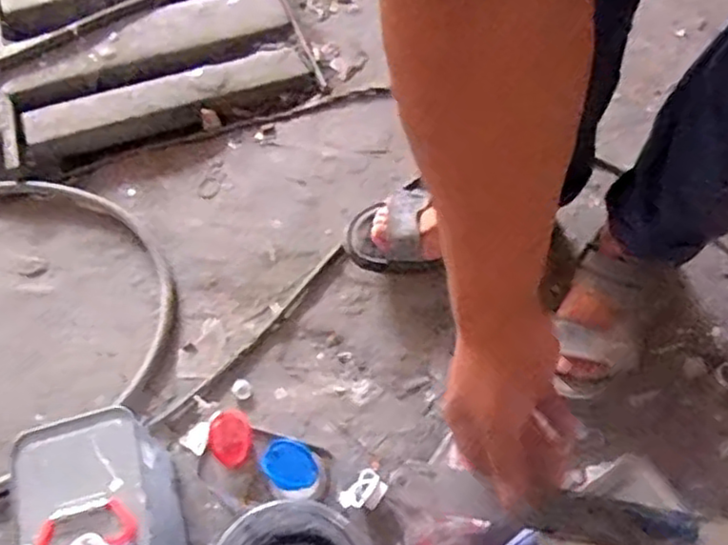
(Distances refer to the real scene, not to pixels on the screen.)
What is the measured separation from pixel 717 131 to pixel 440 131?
0.403m

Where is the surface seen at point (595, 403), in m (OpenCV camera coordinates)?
(0.255, 0.144, 0.758)

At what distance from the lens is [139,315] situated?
854 millimetres

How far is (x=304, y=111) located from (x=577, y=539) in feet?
2.327

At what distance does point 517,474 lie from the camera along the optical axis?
1.460 ft

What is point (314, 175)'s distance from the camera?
3.074 feet

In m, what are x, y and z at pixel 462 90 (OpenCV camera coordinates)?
(0.047, -0.086, 0.326)

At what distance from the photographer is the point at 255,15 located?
1.086m

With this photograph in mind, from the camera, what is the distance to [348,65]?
103.2 cm

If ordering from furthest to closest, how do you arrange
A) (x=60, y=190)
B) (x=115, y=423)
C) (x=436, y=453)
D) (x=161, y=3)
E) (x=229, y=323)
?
(x=161, y=3)
(x=60, y=190)
(x=229, y=323)
(x=436, y=453)
(x=115, y=423)

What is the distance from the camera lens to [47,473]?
0.606m

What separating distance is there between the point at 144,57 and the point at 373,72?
34.2cm

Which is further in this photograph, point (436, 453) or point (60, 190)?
point (60, 190)

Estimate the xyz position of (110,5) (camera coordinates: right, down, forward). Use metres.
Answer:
(-0.393, -0.413, 1.064)

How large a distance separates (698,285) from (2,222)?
87.6cm

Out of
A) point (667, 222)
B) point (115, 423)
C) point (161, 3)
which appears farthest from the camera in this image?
point (161, 3)

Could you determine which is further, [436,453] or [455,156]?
[436,453]

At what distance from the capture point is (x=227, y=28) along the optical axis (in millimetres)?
1073

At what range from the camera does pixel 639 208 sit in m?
0.709

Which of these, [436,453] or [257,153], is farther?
[257,153]

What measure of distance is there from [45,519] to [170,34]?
73.6 centimetres

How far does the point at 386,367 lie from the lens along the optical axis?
804mm
